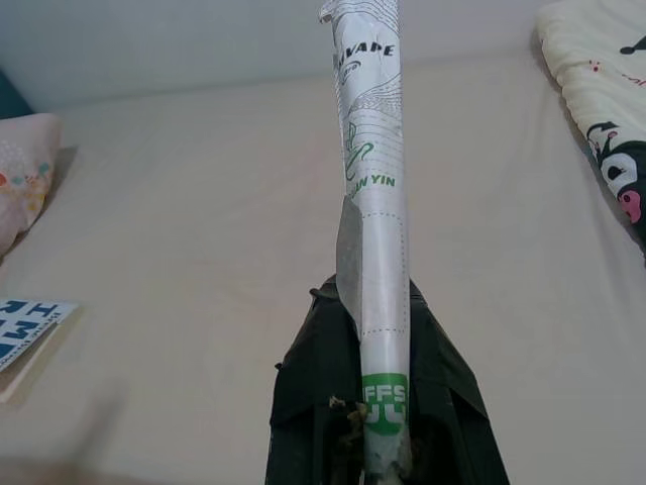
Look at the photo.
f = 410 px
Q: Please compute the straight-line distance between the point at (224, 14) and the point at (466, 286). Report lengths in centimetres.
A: Approx. 77.3 cm.
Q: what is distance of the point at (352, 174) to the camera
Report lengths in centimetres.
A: Approx. 9.0 cm.
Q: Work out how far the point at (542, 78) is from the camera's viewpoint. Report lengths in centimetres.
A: Approx. 74.7 cm.
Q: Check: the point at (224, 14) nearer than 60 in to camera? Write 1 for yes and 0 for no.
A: 1
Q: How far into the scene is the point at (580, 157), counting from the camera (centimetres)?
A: Approx. 57.9 cm.
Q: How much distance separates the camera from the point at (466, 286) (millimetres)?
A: Approx. 473 mm.
